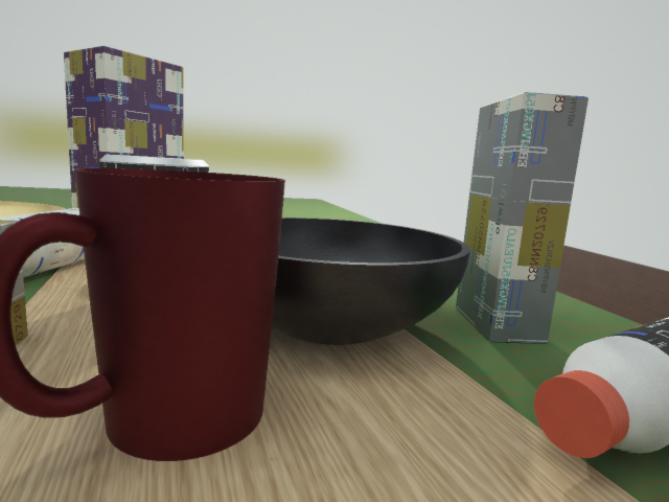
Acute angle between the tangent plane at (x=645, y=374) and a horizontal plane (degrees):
41
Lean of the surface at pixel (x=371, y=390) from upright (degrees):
90
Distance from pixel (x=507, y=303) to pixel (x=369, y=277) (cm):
12.7
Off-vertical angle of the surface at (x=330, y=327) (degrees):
44
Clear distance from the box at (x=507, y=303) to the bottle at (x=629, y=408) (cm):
5.6
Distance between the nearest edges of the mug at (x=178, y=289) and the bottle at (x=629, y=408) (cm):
11.3
